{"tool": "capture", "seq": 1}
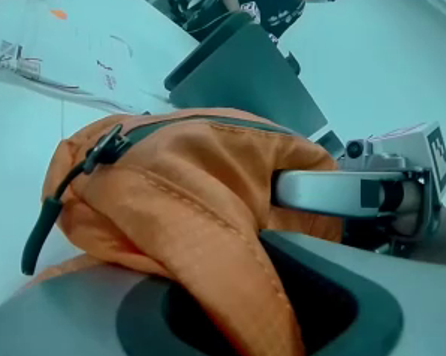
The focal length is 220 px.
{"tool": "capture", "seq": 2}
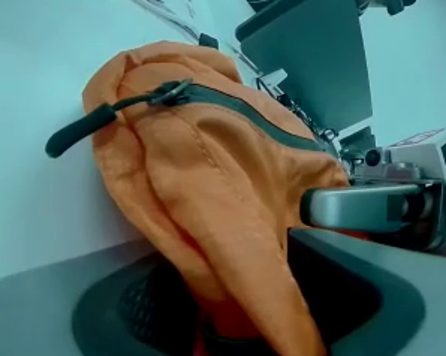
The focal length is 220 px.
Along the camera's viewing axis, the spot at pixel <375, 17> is 5ft out.
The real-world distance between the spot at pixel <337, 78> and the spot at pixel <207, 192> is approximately 2ft.
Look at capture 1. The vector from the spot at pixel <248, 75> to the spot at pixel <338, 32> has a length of 7ft.
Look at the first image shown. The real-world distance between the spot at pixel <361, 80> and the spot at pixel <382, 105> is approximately 1ft.
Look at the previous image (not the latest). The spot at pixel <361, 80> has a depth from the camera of 6ft.
